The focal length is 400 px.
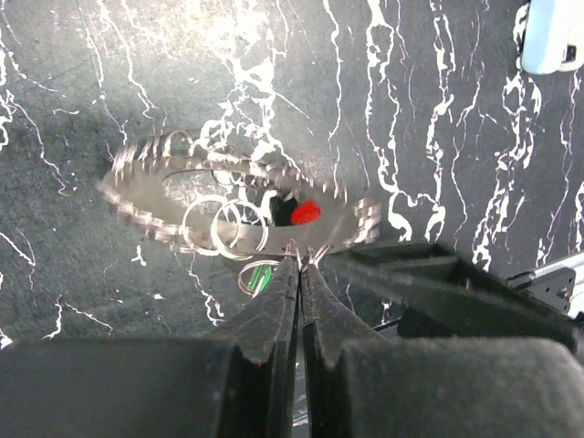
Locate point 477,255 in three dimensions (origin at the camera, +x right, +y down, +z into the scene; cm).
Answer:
(19.6, 3.8, 40.7)

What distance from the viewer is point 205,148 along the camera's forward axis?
0.272 metres

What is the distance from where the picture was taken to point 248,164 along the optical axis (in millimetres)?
283

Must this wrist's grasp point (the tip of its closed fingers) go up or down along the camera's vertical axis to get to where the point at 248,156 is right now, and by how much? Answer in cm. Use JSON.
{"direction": "up", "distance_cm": 6.4}

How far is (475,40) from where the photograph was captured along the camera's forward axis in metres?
0.327

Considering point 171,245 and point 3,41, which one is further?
point 171,245

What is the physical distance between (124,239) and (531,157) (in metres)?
0.387

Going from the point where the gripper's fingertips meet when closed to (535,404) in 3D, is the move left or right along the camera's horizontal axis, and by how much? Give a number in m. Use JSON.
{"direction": "right", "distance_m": 0.016}

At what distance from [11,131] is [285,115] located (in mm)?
168

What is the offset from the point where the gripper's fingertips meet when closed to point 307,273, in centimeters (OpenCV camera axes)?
(0.2, -0.1, -2.0)

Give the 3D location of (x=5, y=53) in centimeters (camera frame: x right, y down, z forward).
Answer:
(-15.6, -9.0, 21.8)

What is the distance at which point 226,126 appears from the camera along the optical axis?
27.3cm

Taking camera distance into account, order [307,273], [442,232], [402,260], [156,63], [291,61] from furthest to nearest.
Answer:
[442,232] → [291,61] → [156,63] → [402,260] → [307,273]

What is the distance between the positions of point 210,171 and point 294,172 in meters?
0.066

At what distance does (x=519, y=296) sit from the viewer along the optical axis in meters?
0.163

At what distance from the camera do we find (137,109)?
9.82 inches

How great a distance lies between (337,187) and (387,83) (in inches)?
3.55

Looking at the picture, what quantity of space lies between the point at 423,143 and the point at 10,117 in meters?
0.296

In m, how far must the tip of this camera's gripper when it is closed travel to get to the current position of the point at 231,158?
0.151

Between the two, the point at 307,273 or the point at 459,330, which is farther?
the point at 459,330

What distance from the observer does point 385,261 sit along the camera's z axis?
0.195 m

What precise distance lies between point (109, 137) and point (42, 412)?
0.246 meters

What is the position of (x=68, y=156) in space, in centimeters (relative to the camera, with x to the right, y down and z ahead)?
(-13.6, -3.8, 24.3)

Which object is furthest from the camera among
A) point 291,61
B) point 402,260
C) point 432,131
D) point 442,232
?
point 442,232

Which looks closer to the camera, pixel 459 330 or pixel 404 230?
pixel 459 330

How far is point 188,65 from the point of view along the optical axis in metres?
0.253

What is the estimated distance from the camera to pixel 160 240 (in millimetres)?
280
